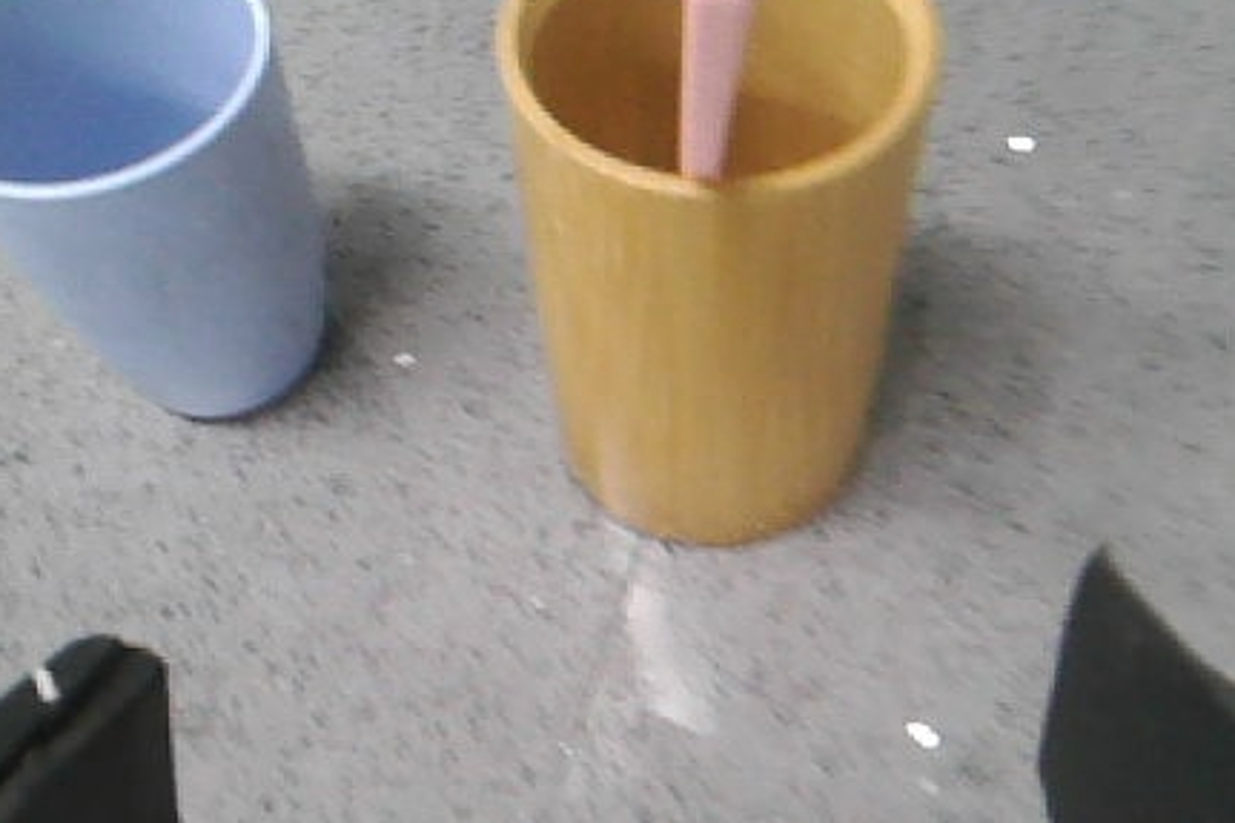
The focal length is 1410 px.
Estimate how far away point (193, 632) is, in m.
0.341
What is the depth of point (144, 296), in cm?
31.2
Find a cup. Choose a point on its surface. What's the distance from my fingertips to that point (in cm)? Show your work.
Where the fingertips would meet: at (608, 727), depth ≈ 11.7 cm
Cup: at (95, 98), depth ≈ 35.1 cm
Ahead = object depth − fingertip depth = 35.1 − 11.7 = 23.4 cm
Right of the fingertips ≈ -12.1 cm
Down from the fingertips ≈ -9.1 cm
Straight-line distance = √(ahead² + right² + down²) = √(23.4² + (-12.1)² + (-9.1)²) = 27.9 cm
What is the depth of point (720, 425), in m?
0.297
